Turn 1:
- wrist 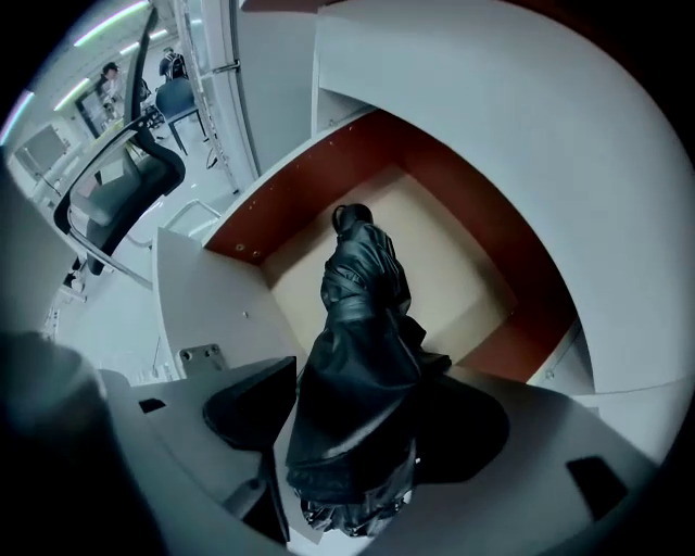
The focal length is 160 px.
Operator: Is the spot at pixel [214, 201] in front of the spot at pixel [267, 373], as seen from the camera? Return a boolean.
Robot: False
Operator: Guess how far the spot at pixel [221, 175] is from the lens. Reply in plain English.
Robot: The spot at pixel [221, 175] lies at roughly 69.3 cm from the camera.
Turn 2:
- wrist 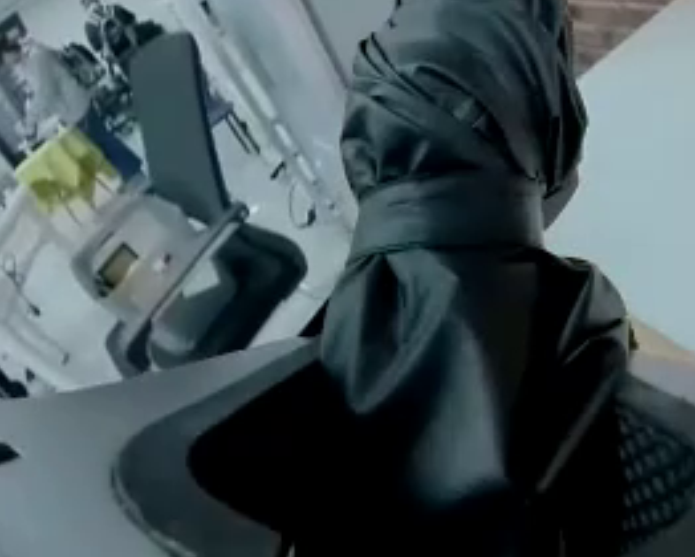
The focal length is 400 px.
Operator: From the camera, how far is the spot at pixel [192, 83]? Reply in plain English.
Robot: By my estimate, the spot at pixel [192, 83] is 67.5 cm from the camera.
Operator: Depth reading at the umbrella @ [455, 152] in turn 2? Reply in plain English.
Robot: From the lens, the umbrella @ [455, 152] in turn 2 is about 8.9 cm away.
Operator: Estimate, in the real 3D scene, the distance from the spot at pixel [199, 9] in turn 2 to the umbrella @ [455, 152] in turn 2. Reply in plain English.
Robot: From the spot at pixel [199, 9] in turn 2 to the umbrella @ [455, 152] in turn 2 it is 101.9 cm.
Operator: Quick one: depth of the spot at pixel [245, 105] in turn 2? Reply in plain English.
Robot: The distance from the camera to the spot at pixel [245, 105] in turn 2 is 105.8 cm.
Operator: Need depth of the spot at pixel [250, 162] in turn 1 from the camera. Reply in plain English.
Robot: From the lens, the spot at pixel [250, 162] in turn 1 is about 31.9 cm away.
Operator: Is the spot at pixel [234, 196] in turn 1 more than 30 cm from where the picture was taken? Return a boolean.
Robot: True
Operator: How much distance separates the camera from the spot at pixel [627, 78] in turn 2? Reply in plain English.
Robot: The distance from the camera to the spot at pixel [627, 78] in turn 2 is 36.2 cm.
